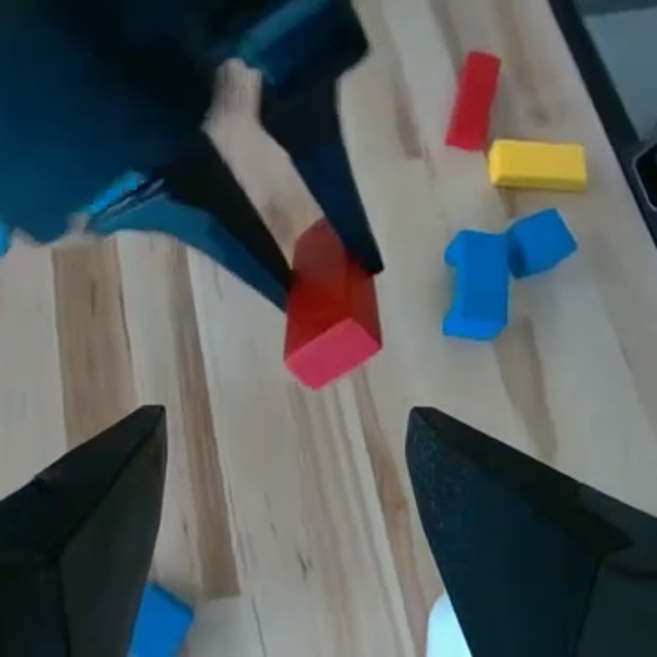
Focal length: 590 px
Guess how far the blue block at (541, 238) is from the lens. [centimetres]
36.9 centimetres.

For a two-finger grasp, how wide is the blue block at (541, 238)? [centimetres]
3.8 centimetres.

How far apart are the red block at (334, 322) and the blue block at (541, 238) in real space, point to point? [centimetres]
25.6 centimetres.

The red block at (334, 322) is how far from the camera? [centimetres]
17.7 centimetres.

